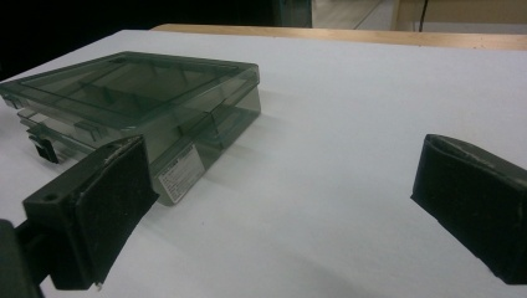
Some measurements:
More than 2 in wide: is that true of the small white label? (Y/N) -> N.
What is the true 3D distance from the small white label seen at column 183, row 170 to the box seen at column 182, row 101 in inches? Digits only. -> 1.9
